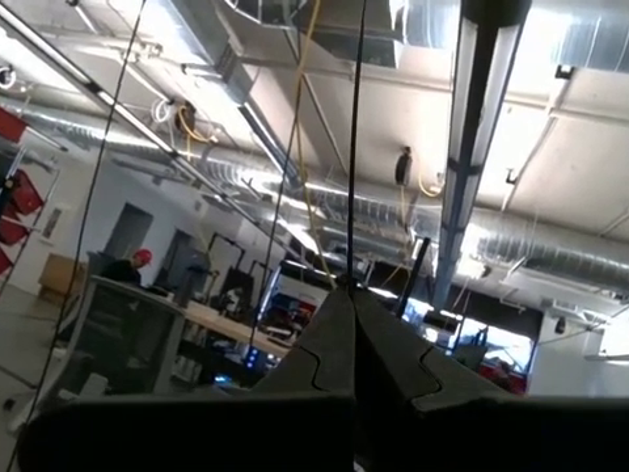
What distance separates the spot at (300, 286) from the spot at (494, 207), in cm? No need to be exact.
224 cm
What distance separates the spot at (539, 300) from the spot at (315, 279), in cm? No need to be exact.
255 cm
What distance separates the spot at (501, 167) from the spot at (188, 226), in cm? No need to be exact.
338 cm
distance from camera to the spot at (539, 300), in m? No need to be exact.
4.77 m
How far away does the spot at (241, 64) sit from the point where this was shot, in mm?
3451 mm
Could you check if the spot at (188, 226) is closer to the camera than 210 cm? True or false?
False
